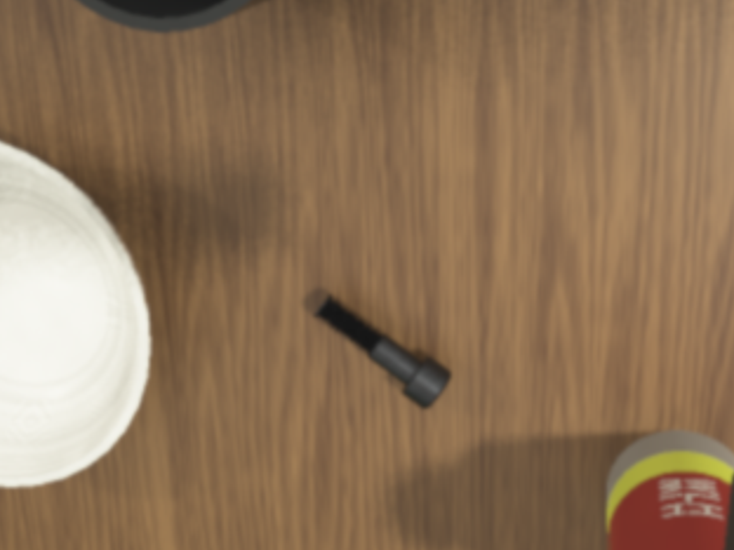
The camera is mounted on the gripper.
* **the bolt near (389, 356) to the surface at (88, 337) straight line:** 10.9 cm
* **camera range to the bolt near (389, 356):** 30.3 cm
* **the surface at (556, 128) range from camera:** 28.3 cm
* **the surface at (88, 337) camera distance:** 33.6 cm
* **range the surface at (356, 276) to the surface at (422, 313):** 2.5 cm
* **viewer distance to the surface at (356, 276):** 31.1 cm
